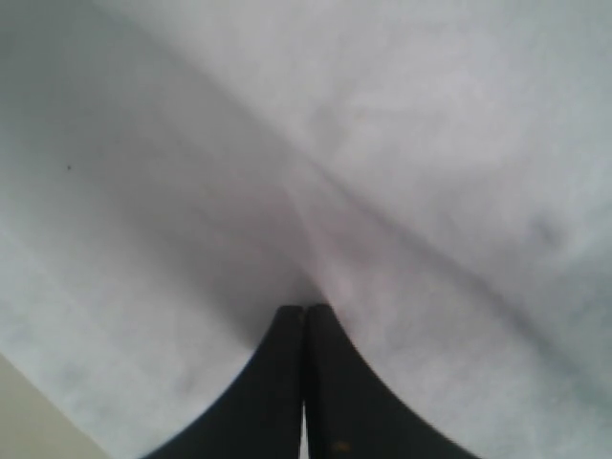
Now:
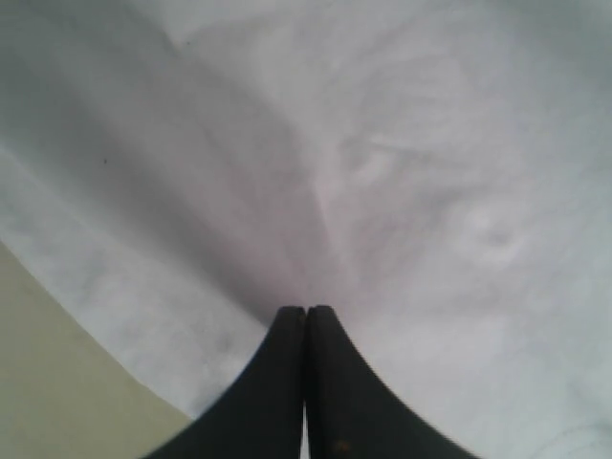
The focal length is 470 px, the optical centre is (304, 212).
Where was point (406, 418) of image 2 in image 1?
on the gripper
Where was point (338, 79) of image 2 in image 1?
out of view
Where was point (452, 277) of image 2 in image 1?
[540, 285]
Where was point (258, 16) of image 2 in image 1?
out of view
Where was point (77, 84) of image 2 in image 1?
out of view
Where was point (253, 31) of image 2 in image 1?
out of view
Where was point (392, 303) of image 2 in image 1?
[437, 325]
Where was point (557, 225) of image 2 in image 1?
out of view
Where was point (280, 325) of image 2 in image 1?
on the gripper
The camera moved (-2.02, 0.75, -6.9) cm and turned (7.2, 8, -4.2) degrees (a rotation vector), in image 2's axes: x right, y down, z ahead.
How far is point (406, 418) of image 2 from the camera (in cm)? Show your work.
In image 1: it moves with the camera, so can't triangulate
Depth ~ 7.1 cm
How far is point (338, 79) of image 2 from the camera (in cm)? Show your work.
In image 1: out of view, so can't triangulate
Depth ~ 17.5 cm
